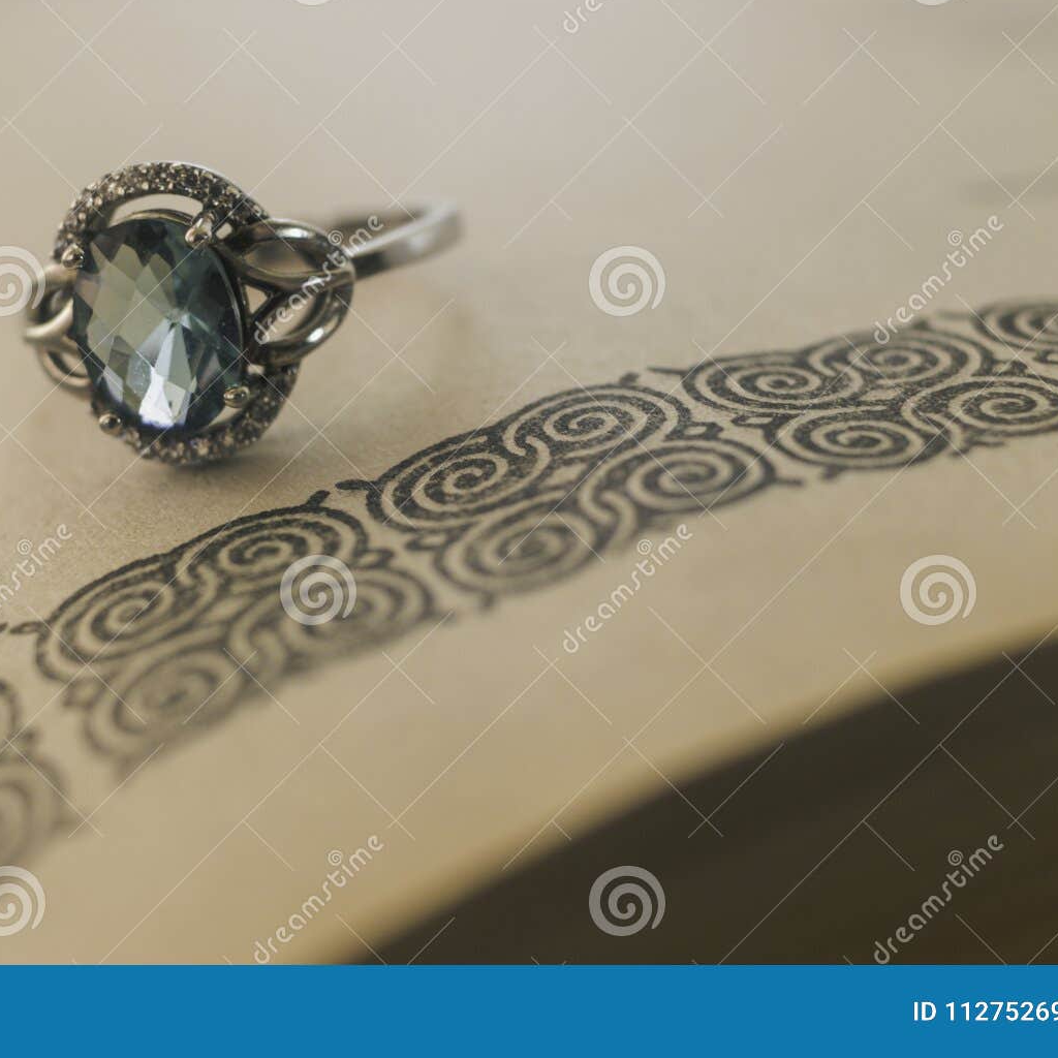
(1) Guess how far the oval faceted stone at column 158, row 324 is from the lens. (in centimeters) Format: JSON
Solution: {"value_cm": 7.6}
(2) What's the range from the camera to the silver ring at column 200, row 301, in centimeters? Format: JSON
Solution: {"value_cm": 7.6}
